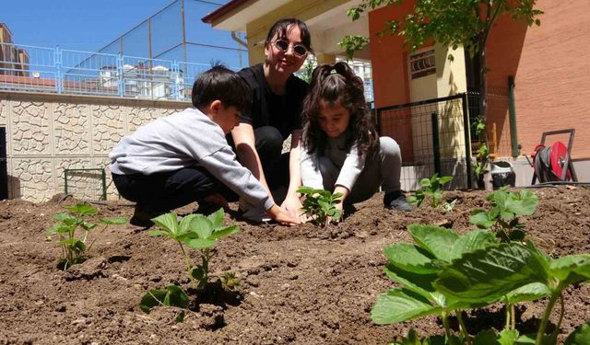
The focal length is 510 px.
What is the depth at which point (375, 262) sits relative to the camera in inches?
56.0

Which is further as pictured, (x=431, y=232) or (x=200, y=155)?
(x=200, y=155)

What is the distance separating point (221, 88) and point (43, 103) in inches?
327

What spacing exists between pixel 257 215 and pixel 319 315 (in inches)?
54.6

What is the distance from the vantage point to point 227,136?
9.74 ft

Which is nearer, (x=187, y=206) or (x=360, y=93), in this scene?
(x=360, y=93)

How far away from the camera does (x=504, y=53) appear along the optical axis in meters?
7.43

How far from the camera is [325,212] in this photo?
212cm

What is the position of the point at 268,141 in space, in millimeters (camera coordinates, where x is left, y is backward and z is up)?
(145, -2801, 174)

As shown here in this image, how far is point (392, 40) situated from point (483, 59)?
2.18m

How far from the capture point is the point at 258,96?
279 cm

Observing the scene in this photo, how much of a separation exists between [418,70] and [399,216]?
5924mm

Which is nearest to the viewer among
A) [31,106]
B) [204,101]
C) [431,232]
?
[431,232]

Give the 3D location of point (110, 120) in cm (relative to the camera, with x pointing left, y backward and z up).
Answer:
(371, -1016, 104)

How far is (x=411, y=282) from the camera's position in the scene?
2.08ft

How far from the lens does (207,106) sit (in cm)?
244

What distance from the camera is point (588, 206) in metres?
2.39

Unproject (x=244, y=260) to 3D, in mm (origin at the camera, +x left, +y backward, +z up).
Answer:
(163, -1639, -287)

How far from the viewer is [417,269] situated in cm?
60

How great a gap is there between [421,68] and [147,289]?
6974 mm

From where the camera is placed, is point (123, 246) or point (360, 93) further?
point (360, 93)

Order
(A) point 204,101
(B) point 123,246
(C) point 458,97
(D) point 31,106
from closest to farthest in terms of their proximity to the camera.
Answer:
(B) point 123,246
(A) point 204,101
(C) point 458,97
(D) point 31,106

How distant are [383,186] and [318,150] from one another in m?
0.48
